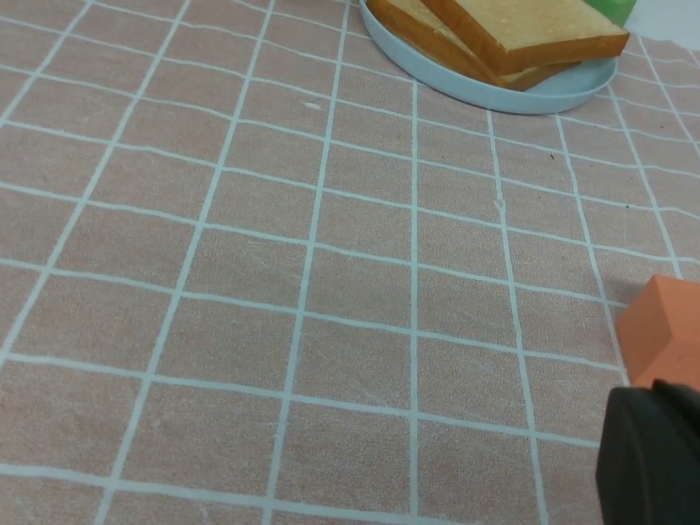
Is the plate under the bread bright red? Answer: No, it's light blue.
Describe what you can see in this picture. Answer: A plate of sliced bread and an orange block sit on a brownish-pink cloth with a pale grid, with a bit of something green behind the plate and a dark gripper part at the lower right.
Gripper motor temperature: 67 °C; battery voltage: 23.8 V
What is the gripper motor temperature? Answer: It's 67 °C.
how far is pixel (617, 487) from the orange cube at (682, 332) in real life
Roughly is fine. Say it as you would aloud. Answer: One hundred ninety-two millimetres
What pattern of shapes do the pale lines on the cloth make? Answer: The pale lines cross to make a grid of roughly square cells.
